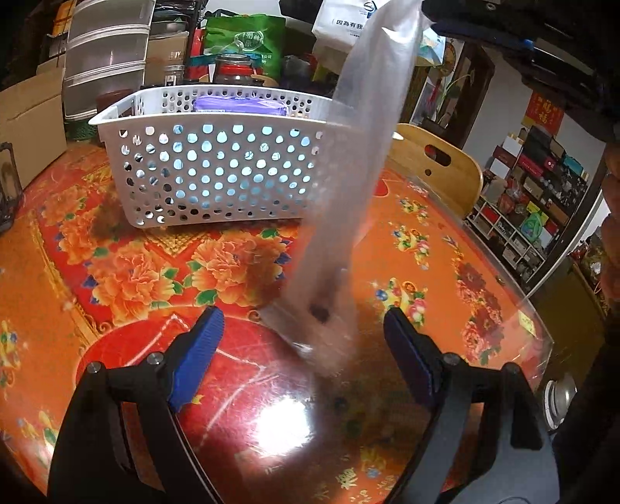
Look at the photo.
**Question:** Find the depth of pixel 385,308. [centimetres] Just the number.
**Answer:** 23.1

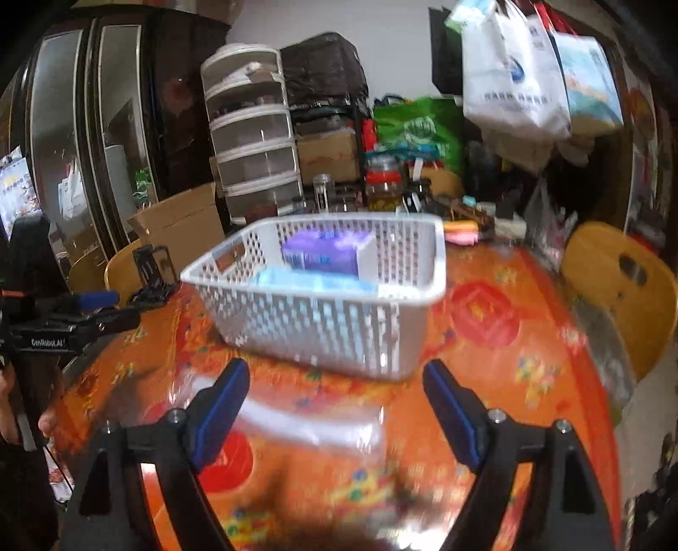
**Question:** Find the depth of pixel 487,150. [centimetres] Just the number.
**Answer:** 95.6

